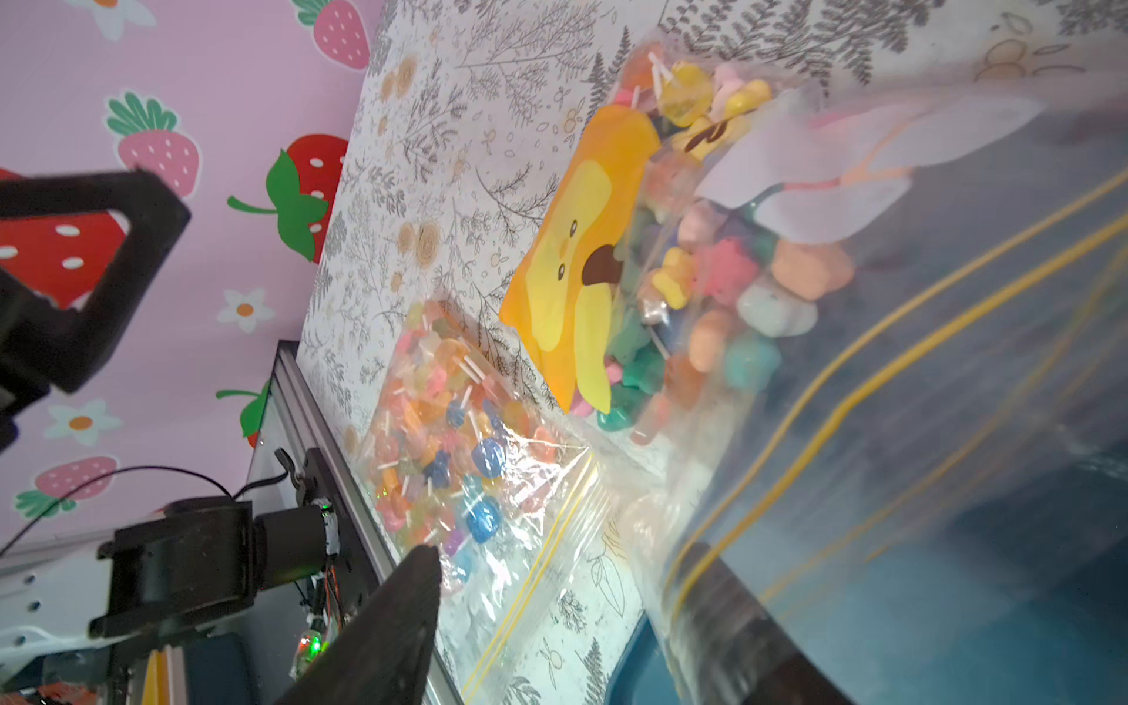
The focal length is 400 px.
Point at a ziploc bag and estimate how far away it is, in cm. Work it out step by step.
Location: (476, 476)
Edges: (405, 322), (544, 614)
Apparent span = √((544 - 405)² + (614 - 322)²) = 323 px
Real span ≈ 20.6 cm
Depth = focal length · real span / apparent span = 400 · 20.6 / 323 = 25.5 cm
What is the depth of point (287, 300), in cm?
57.7
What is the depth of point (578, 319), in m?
0.176
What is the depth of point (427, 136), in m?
0.357
